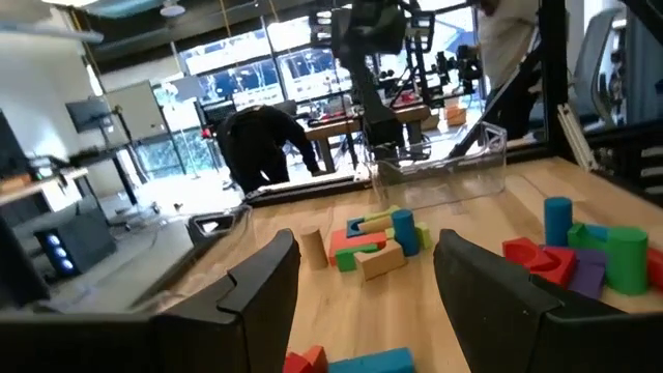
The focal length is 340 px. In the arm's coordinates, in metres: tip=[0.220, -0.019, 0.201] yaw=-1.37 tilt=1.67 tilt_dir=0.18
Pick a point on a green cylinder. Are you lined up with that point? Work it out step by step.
Green cylinder: at (627, 238)
Going straight down, the gripper lands: below the image
Error right in the image ≈ 0.243 m
Error up in the image ≈ 0.185 m
Image right, in the arm's axes = (cos(yaw), sin(yaw)) = (cos(-1.37), sin(-1.37)) = (0.199, -0.980)
Image up, in the arm's axes = (-sin(yaw), cos(yaw)) = (0.980, 0.199)
Move = error right × image right + error up × image up = 0.243 × (0.199, -0.980) + 0.185 × (0.980, 0.199) = (0.230, -0.201) m
Goal = tip + move = (0.220, -0.019) + (0.230, -0.201) = (0.450, -0.220) m
Distance to move = √(0.230² + (-0.201)²) = 0.305 m
Lined up (within 0.02 m)? 0.305 ≥ 0.02, so no
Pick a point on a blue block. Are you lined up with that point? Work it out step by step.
Blue block: at (557, 206)
Going straight down, the gripper lands: below the image
Error right in the image ≈ 0.235 m
Error up in the image ≈ 0.274 m
Image right, in the arm's axes = (cos(yaw), sin(yaw)) = (cos(-1.37), sin(-1.37)) = (0.199, -0.980)
Image up, in the arm's axes = (-sin(yaw), cos(yaw)) = (0.980, 0.199)
Move = error right × image right + error up × image up = 0.235 × (0.199, -0.980) + 0.274 × (0.980, 0.199) = (0.315, -0.176) m
Goal = tip + move = (0.220, -0.019) + (0.315, -0.176) = (0.535, -0.195) m
Distance to move = √(0.315² + (-0.176)²) = 0.361 m
Lined up (within 0.02 m)? 0.361 ≥ 0.02, so no
